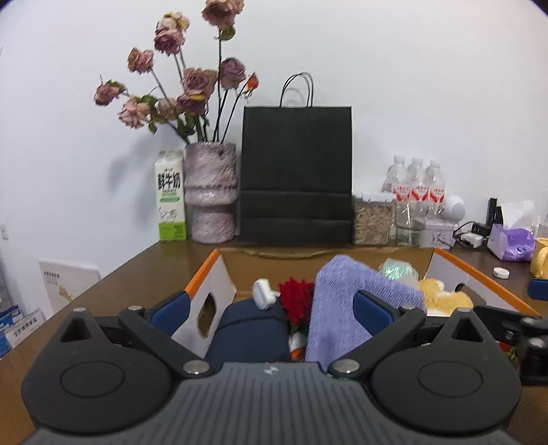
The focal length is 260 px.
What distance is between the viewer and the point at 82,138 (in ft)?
2.179

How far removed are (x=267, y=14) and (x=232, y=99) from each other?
0.986 feet

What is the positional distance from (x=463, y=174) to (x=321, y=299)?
72.5cm

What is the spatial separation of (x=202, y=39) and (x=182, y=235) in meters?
0.570

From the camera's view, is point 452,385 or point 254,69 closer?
point 452,385

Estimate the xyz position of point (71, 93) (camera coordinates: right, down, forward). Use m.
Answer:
(-0.740, -0.503, 0.622)

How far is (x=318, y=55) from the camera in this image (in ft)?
1.882

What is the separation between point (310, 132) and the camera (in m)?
0.532

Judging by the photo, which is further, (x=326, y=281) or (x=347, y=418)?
(x=326, y=281)

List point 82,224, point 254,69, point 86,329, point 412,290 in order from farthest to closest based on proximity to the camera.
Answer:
1. point 82,224
2. point 254,69
3. point 412,290
4. point 86,329

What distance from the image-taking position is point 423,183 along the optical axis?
60.7cm

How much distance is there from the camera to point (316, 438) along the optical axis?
0.117 ft

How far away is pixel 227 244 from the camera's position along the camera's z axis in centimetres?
59.2

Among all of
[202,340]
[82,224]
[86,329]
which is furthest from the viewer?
[82,224]

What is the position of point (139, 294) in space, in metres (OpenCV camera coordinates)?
(-0.200, 0.099, 0.343)

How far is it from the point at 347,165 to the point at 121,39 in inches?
33.33

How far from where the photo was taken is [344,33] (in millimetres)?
547

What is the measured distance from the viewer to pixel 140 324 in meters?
0.079

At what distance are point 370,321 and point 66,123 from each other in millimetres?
1057

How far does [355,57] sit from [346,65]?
0.040 metres

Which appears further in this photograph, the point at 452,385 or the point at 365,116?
the point at 365,116

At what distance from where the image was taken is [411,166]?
613mm

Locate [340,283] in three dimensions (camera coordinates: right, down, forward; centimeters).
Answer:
(5.8, 4.5, 20.5)
